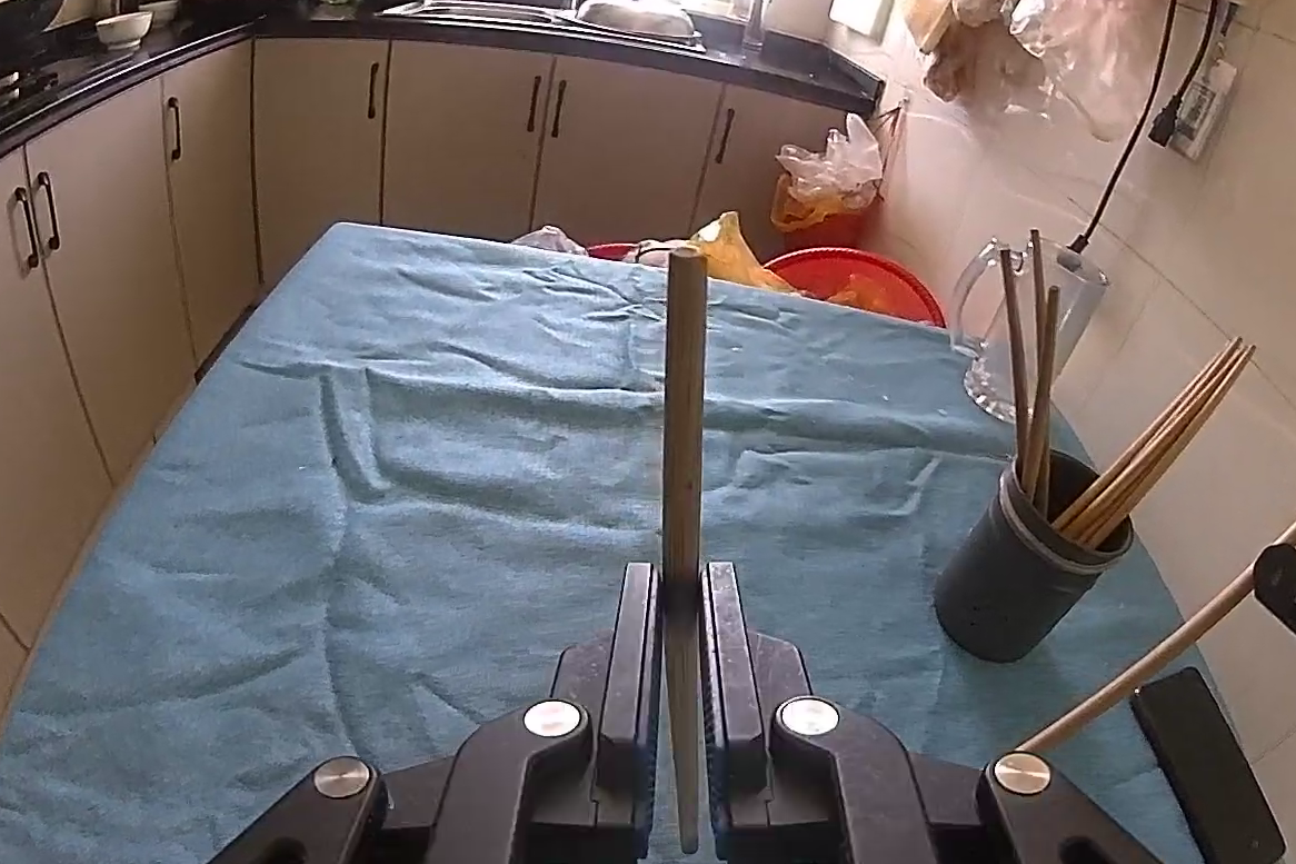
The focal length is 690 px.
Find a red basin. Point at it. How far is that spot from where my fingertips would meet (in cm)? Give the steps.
Where the fingertips would meet: pixel (678, 584), depth ≈ 13.1 cm
Red basin: pixel (854, 278), depth ≈ 102.5 cm
Forward = object depth - fingertip depth = 102.5 - 13.1 = 89.4 cm
Right of the fingertips ≈ 27.0 cm
Down from the fingertips ≈ -23.2 cm
Total distance = sqrt(forward^2 + right^2 + down^2) = sqrt(89.4^2 + 27.0^2 + (-23.2)^2) = 96.2 cm
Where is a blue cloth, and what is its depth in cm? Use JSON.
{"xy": [420, 512], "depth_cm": 33.9}
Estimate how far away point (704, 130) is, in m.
1.412
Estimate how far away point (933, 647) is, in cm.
34.5
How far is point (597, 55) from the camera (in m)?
1.300
